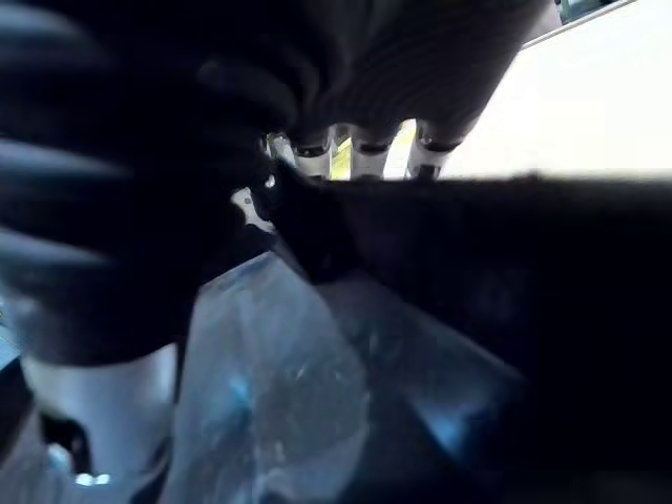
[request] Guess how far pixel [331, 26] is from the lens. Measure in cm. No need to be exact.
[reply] 7 cm.
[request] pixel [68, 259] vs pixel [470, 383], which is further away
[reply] Pixel [470, 383].
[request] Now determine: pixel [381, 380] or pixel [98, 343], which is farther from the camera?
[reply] Pixel [381, 380].
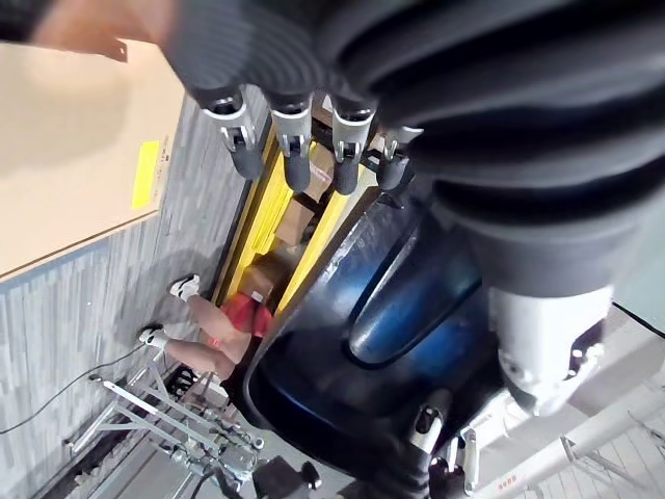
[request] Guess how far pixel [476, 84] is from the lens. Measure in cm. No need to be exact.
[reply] 5 cm.
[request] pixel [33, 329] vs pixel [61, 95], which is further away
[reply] Pixel [33, 329].
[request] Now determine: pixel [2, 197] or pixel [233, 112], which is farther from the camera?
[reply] Pixel [2, 197].
